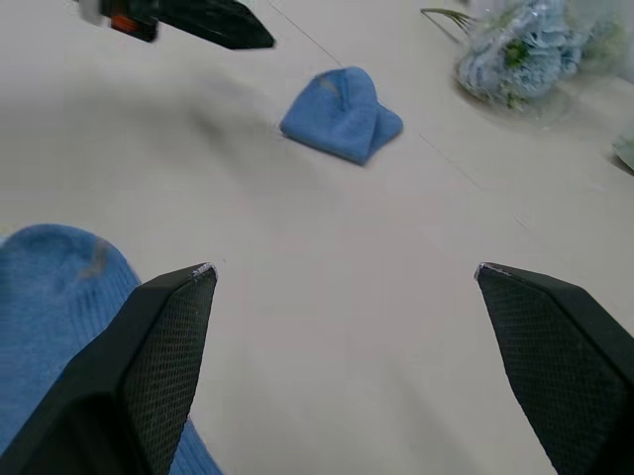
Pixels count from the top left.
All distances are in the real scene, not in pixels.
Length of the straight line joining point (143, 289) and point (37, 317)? It comes to 159 mm.
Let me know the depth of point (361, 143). 327 mm from the camera.
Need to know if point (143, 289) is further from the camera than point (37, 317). no
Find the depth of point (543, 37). Roughly 371 mm.
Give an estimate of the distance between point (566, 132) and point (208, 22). About 385 mm.
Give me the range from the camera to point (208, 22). It's 246 mm away.
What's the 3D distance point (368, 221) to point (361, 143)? About 82 mm apart.
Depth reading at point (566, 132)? About 421 mm.
